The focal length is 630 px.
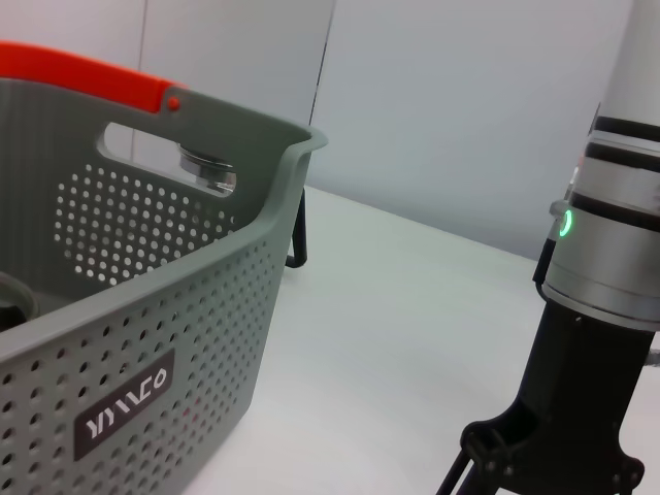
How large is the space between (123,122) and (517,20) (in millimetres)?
594

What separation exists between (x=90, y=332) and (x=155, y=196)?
239mm

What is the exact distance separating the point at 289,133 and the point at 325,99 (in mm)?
575

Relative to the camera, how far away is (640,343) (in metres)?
0.27

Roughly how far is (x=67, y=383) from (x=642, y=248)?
225mm

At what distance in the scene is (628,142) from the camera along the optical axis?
260mm

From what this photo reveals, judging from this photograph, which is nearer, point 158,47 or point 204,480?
point 204,480

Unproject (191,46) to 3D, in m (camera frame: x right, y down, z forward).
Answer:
(-0.136, -0.212, 0.655)

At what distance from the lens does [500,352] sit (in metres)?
0.57

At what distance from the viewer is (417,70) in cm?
88.3

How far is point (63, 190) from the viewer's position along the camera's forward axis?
45.8 centimetres

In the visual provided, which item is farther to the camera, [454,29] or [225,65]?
[454,29]

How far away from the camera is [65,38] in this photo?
1.657ft

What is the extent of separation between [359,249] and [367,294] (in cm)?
12.3

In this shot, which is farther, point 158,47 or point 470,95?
point 470,95

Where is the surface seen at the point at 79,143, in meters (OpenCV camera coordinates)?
(-0.170, -0.076, 0.445)

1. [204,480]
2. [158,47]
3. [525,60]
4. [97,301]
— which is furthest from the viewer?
[525,60]

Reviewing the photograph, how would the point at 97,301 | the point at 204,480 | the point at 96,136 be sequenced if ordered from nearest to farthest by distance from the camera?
the point at 97,301, the point at 204,480, the point at 96,136

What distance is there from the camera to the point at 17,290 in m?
0.34

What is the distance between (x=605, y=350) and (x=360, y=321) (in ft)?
1.03

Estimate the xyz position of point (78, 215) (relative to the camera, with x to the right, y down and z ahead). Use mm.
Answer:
(-177, -27, 460)

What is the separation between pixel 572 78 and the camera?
0.82 metres

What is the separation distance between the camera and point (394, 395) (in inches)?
18.71
